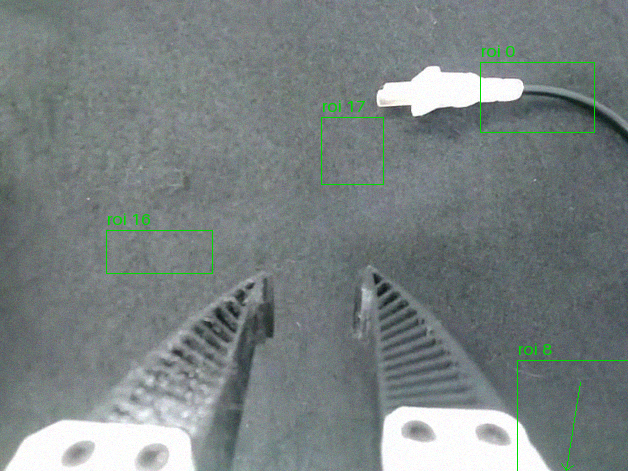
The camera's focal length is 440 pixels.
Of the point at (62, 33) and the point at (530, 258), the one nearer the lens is the point at (530, 258).
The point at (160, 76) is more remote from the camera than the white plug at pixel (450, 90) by 0.026 m.
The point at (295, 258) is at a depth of 0.168 m.
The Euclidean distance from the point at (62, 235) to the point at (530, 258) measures 0.178 m.
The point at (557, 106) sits 0.172 m from the camera.
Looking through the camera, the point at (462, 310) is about 0.160 m away.
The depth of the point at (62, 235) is 0.177 m.
